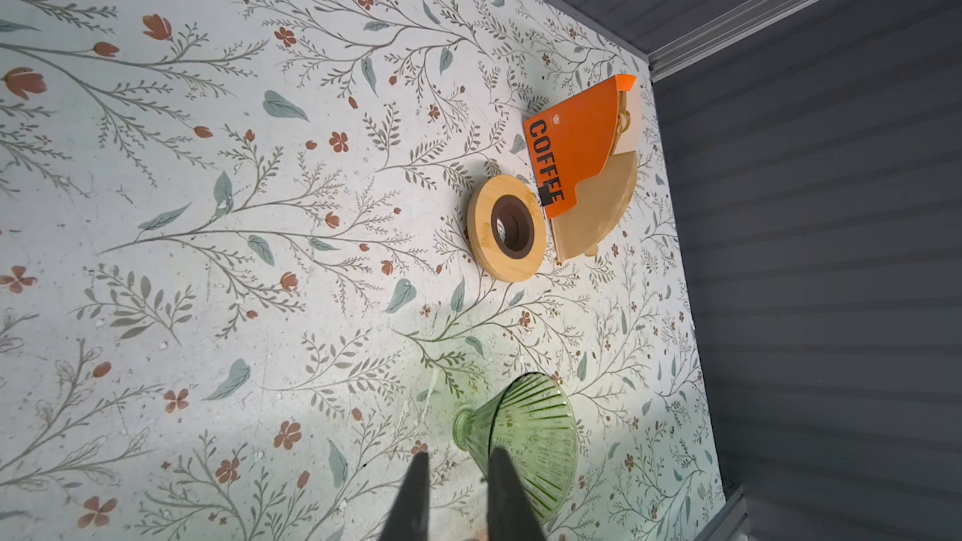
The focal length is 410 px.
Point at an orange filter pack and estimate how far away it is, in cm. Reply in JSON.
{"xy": [585, 134], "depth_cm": 41.9}
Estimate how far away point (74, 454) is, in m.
0.201
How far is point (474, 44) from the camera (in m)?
0.444
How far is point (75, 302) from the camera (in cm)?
21.1
